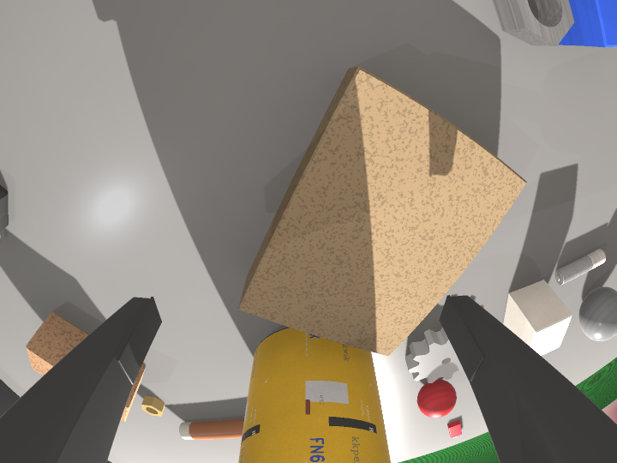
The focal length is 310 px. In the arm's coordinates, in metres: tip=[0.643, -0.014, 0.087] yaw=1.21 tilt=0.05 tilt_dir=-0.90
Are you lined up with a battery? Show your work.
Battery: at (580, 267)
Spot straight below the gripper: (301, 276)
Gap right in the image ~ 0.179 m
Gap up in the image ~ -0.014 m (measured parallel to the ground, though from here the point appears above the landing spot)
Image right, in the arm's axes = (cos(yaw), sin(yaw)) = (cos(1.21), sin(1.21)) = (0.353, 0.936)
Image up, in the arm's axes = (-sin(yaw), cos(yaw)) = (-0.936, 0.353)
Move = gap right * image right + gap up * image up = 0.179 * (0.353, 0.936) + (-0.014) * (-0.936, 0.353) = (0.076, 0.163) m
Goal = tip + move = (0.643, -0.014) + (0.076, 0.163) = (0.719, 0.149) m
Length of the move = sqrt(0.076**2 + 0.163**2) = 0.180 m
Lined up (within 0.02 m)? 0.180 >= 0.02, so no
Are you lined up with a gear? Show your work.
Gear: at (433, 357)
Spot straight below the gripper: (301, 276)
Gap right in the image ~ 0.082 m
Gap up in the image ~ -0.077 m
Image right, in the arm's axes = (cos(yaw), sin(yaw)) = (cos(1.21), sin(1.21)) = (0.353, 0.936)
Image up, in the arm's axes = (-sin(yaw), cos(yaw)) = (-0.936, 0.353)
Move = gap right * image right + gap up * image up = 0.082 * (0.353, 0.936) + (-0.077) * (-0.936, 0.353) = (0.101, 0.050) m
Goal = tip + move = (0.643, -0.014) + (0.101, 0.050) = (0.744, 0.036) m
Length of the move = sqrt(0.101**2 + 0.050**2) = 0.113 m
Lined up (within 0.02 m)? 0.113 >= 0.02, so no
